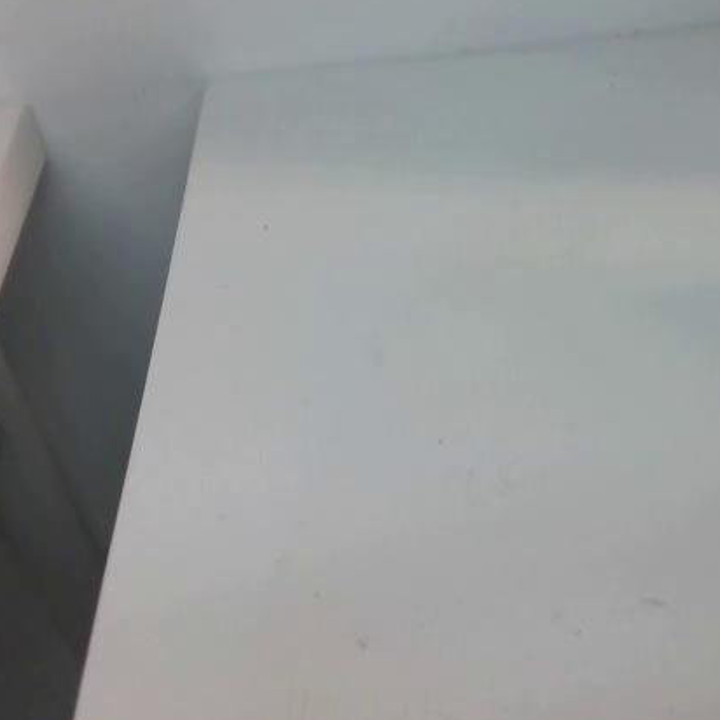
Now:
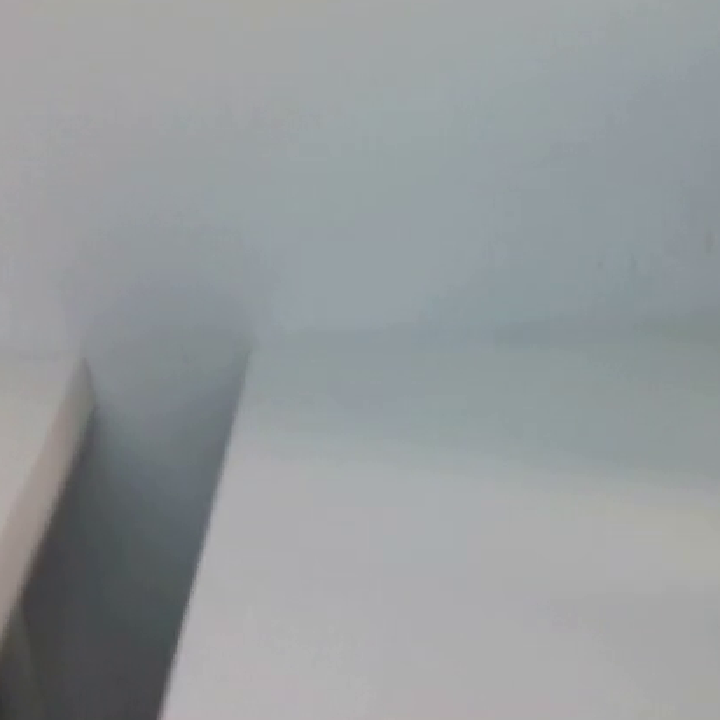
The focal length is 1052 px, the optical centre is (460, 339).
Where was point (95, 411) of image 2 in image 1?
[45, 157]
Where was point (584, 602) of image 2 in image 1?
[569, 313]
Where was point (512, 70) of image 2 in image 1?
out of view
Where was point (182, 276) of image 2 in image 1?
[117, 4]
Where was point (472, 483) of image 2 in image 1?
[449, 205]
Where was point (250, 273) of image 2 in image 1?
out of view
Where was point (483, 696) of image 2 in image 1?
[470, 409]
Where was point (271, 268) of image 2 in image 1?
out of view
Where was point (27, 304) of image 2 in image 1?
out of view
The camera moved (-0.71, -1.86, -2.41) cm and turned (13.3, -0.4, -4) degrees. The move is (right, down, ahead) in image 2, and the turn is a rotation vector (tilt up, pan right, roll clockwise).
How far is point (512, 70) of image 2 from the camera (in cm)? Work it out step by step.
In image 1: out of view, so can't triangulate
Depth ≈ 57.0 cm
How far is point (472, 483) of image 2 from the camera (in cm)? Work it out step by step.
In image 1: (449, 205)
Lens distortion: small
With the camera's turn undone = (449, 205) rotated by (-13.3, 0.4, 4) degrees = (457, 450)
Parallax in y = 450 - 483 = -33 px
Pixels from centre = 450 - 339 = 111 px
Depth = (focal length * move down - pixels from centre * move ahead) / parallax = (1052 * (-1.86) - 111 * (-2.41)) / (-33) = (-1956.72 - (-267.51)) / (-33) = -1689.21 / (-33) = 51.2 cm
